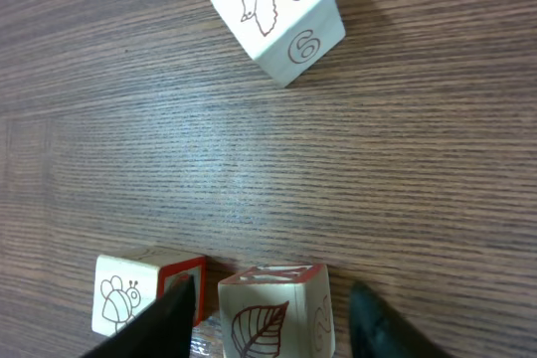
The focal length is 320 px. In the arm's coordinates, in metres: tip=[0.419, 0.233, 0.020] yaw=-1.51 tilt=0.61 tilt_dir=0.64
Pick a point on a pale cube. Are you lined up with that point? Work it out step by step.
Pale cube: pixel (287, 31)
Where the gripper would land, going straight down: (271, 296)
Offset right in the image ≈ 0.005 m
Offset up in the image ≈ 0.080 m
Image right, in the arm's axes = (cos(yaw), sin(yaw)) = (cos(-1.51), sin(-1.51)) = (0.061, -0.998)
Image up, in the arm's axes = (-sin(yaw), cos(yaw)) = (0.998, 0.061)
Move = offset right · image right + offset up · image up = 0.005 · (0.061, -0.998) + 0.080 · (0.998, 0.061) = (0.080, 0.000) m
New position = tip + move = (0.419, 0.233) + (0.080, 0.000) = (0.499, 0.233) m
Distance to move = √(0.080² + 0.000²) = 0.080 m
Lined up (within 0.02 m)? 0.080 ≥ 0.02, so no
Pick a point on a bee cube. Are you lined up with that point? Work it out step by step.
Bee cube: pixel (139, 272)
Where the gripper would land, going straight down: (271, 296)
Offset right in the image ≈ -0.051 m
Offset up in the image ≈ 0.002 m
Image right, in the arm's axes = (cos(yaw), sin(yaw)) = (cos(-1.51), sin(-1.51)) = (0.061, -0.998)
Image up, in the arm's axes = (-sin(yaw), cos(yaw)) = (0.998, 0.061)
Move = offset right · image right + offset up · image up = -0.051 · (0.061, -0.998) + 0.002 · (0.998, 0.061) = (-0.001, 0.051) m
New position = tip + move = (0.419, 0.233) + (-0.001, 0.051) = (0.418, 0.284) m
Distance to move = √((-0.001)² + 0.051²) = 0.051 m
Lined up (within 0.02 m)? 0.051 ≥ 0.02, so no
